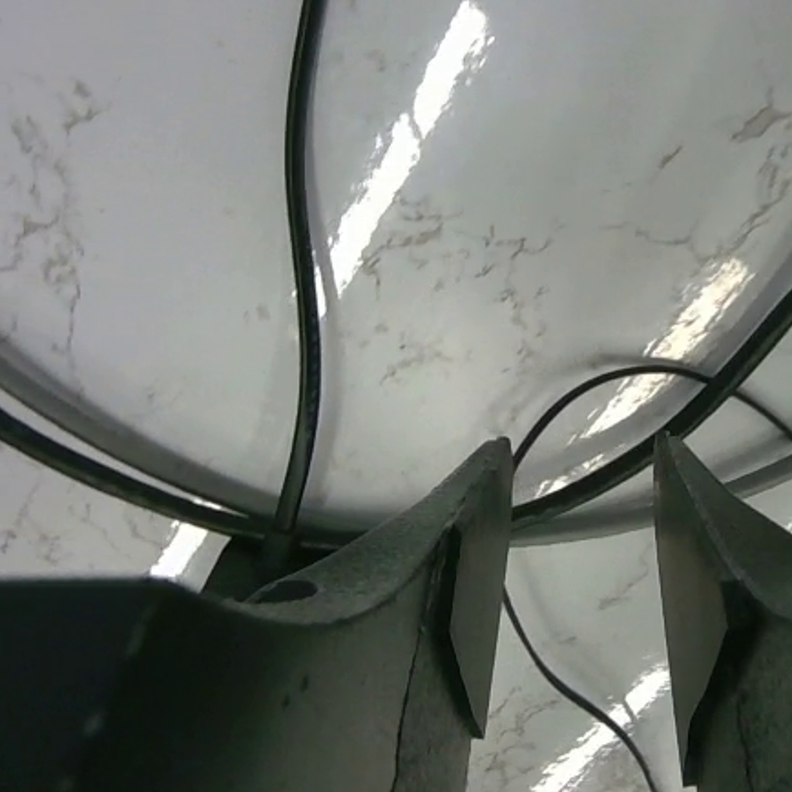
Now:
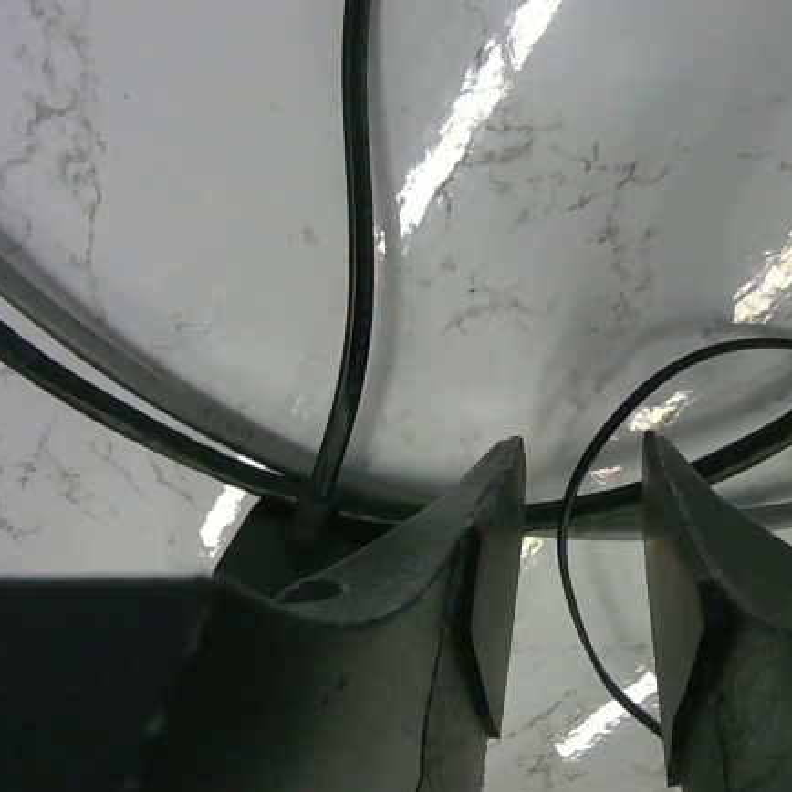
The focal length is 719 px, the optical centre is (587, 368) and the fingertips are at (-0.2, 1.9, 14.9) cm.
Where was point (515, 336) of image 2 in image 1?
[440, 381]
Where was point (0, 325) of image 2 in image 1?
out of view
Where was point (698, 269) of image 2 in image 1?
[581, 316]
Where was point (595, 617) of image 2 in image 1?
[530, 615]
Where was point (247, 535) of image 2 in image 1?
[221, 571]
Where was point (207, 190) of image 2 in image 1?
[173, 281]
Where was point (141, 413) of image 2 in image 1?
[118, 472]
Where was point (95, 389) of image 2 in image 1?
[77, 455]
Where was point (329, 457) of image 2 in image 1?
[291, 492]
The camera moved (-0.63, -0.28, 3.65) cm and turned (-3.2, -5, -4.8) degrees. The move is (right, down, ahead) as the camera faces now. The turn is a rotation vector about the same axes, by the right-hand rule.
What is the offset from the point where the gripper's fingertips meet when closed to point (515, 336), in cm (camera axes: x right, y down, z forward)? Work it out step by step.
In image 1: (440, 381)
Lens distortion: small
With the camera's turn undone = (440, 381) rotated by (3.2, 5, 4.8) degrees = (505, 331)
Disparity in x = 505 - 515 = -10 px
Pixels from centre = 505 - 587 = -82 px
Depth = (focal length · move right - pixels from centre · move ahead) / disparity = (719 · (-0.63) - (-82) · 3.65) / (-10) = (-452.97 - (-299.3)) / (-10) = -153.67 / (-10) = 15.4 cm
Right of the camera = (x - centre x) · depth / focal length = (515 - 587) · 15.4 / 719 = -1.5 cm
Down from the camera = (y - centre y) · depth / focal length = (336 - 368) · 15.4 / 719 = -0.7 cm
Offset = (right, down, depth) - fingertips = (-1.5, -0.7, 15.4) - (-0.2, 1.9, 14.9) = (-1.3, -2.6, 0.5) cm
Between the fingers? no
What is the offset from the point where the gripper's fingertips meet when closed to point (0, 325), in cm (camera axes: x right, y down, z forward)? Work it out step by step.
In image 1: out of view, so can't triangulate
Estimated depth ≈ 14.9 cm
Right of the camera = (x - centre x) · depth / focal length = (0 - 587) · 14.9 / 719 = -12.2 cm
Down from the camera = (y - centre y) · depth / focal length = (325 - 368) · 14.9 / 719 = -0.9 cm
Offset = (right, down, depth) - fingertips = (-12.2, -0.9, 14.9) - (-0.2, 1.9, 14.9) = (-12.0, -2.8, 0.0) cm
Between the fingers? no
